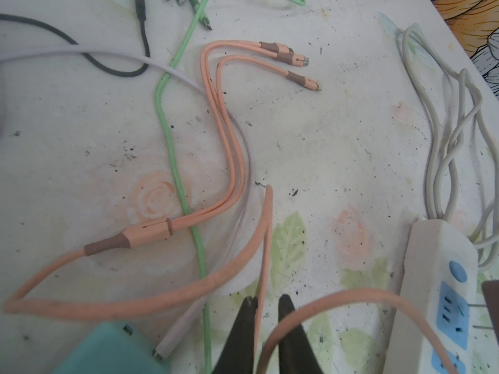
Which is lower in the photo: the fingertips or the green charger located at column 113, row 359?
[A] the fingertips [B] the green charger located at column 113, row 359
B
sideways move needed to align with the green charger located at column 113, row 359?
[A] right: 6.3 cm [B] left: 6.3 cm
B
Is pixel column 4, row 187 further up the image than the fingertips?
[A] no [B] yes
B
